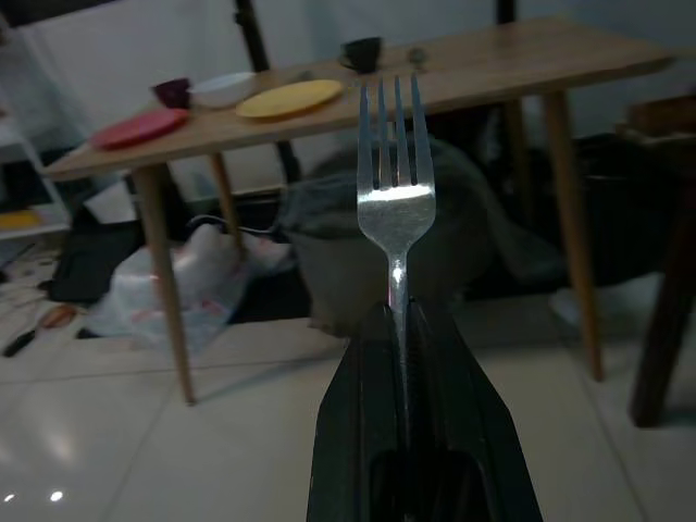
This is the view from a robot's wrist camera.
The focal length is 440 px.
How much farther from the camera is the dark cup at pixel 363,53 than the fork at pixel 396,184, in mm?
795
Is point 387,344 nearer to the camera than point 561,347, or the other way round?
point 387,344
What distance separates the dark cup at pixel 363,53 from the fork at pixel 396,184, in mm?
892
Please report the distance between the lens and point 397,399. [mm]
75
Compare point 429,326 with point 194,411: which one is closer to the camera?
point 429,326
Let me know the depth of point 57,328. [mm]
1545
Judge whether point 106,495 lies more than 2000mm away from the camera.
no
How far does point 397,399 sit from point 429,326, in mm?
19
